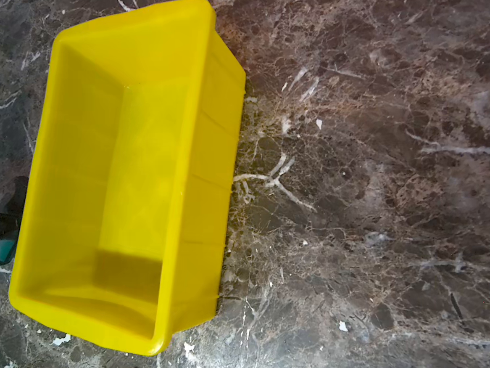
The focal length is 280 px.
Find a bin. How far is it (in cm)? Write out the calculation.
Location: (217, 138)
Edges: (35, 152), (231, 187)
Size in the image = sqrt((231 - 35)**2 + (187 - 152)**2) = 199 px
Physical size ~ 17.3 cm
Distance from the camera = focal length * physical size / size in the image = 280 * 17.3 / 199 = 24.3 cm
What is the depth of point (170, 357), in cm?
26.9
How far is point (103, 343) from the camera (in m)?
0.20
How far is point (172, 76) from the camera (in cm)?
27.8
